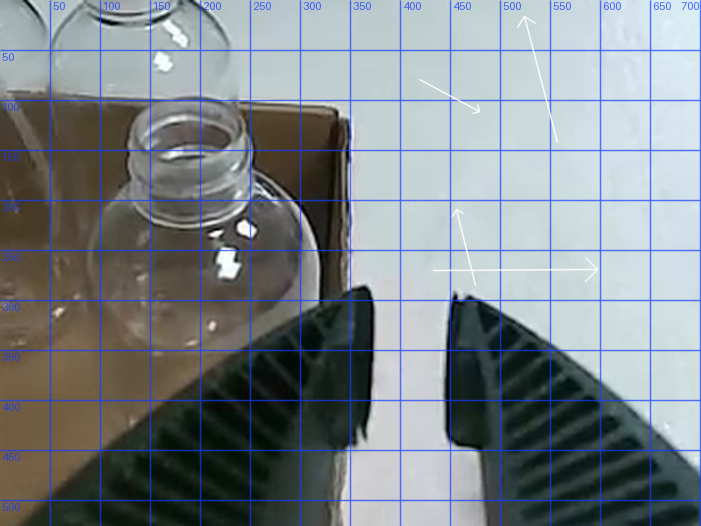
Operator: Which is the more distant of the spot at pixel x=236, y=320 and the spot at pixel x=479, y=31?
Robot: spot at pixel x=479, y=31
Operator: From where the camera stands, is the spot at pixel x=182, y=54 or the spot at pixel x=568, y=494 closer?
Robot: spot at pixel x=568, y=494
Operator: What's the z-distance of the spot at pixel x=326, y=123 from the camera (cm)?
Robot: 25.5
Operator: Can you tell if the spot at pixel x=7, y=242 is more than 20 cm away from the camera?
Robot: yep
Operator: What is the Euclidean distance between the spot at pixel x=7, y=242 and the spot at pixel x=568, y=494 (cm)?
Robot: 20.9
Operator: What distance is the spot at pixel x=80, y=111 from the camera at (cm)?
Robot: 21.7
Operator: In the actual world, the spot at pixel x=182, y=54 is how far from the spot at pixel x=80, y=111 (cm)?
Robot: 2.9
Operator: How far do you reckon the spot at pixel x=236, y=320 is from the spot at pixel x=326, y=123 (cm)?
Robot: 10.6
